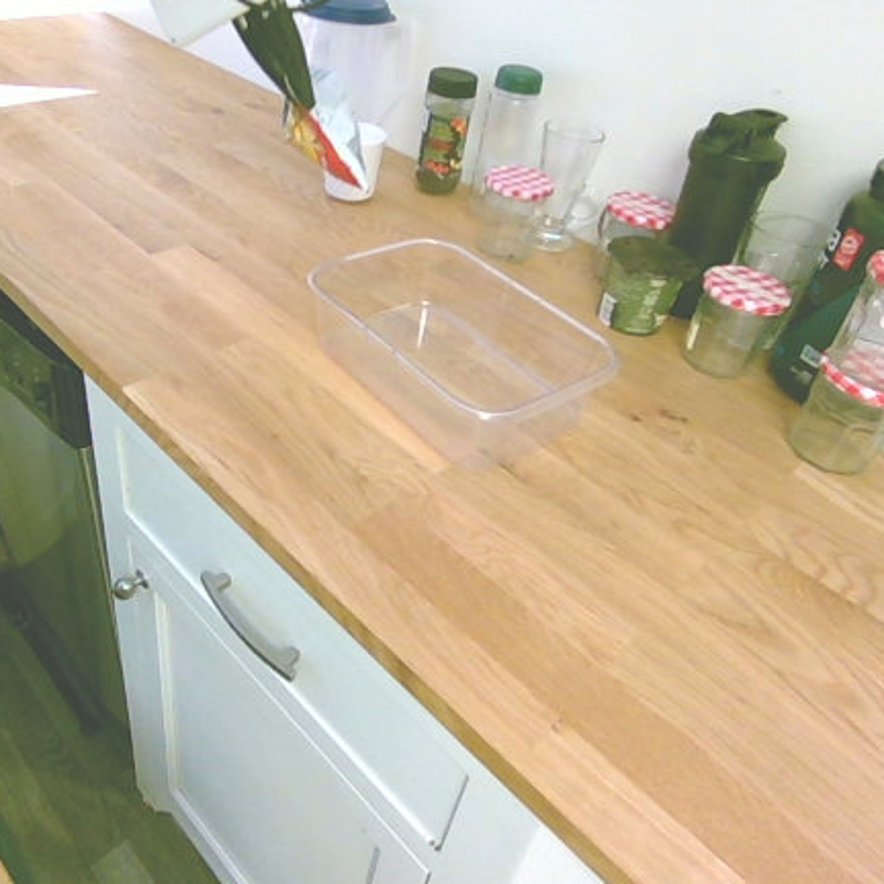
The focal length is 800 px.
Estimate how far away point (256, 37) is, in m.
0.714
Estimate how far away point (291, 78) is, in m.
0.725
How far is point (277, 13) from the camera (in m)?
0.693
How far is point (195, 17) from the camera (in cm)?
72.1
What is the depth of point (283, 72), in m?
0.724
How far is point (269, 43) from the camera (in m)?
0.712
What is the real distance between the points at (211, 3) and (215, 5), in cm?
0.4
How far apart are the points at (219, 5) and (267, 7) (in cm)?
4.5
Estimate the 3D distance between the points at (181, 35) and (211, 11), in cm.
4.8
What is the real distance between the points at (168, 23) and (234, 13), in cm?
7.7
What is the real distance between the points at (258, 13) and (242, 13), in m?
0.023
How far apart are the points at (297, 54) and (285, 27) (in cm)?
2.5
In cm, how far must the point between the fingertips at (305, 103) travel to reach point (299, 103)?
1.3
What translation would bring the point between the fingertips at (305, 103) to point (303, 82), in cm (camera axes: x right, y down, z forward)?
-0.1, -1.3, -1.6
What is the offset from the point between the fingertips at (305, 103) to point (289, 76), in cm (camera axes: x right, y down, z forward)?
-1.3, -1.5, -2.4
